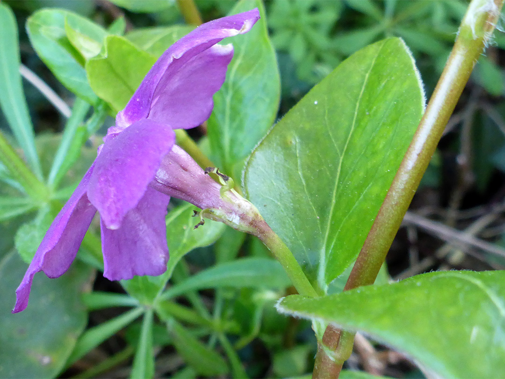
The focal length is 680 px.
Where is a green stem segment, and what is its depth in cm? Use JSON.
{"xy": [286, 260], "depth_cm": 7.8}
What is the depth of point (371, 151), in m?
0.086
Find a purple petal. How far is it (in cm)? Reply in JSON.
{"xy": [59, 241], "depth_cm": 7.6}
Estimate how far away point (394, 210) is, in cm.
7.5
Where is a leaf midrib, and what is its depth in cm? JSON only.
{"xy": [332, 208], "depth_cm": 8.9}
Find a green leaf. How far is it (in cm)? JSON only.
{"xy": [336, 157], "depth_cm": 9.0}
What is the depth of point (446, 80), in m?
0.075
